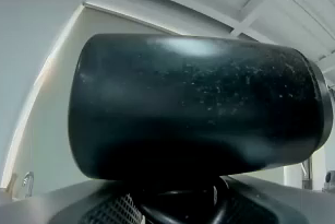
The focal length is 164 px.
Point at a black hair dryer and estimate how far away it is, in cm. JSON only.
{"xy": [200, 103], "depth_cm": 7.1}
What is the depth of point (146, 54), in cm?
7.5
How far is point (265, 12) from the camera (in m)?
1.871
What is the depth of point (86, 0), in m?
1.486
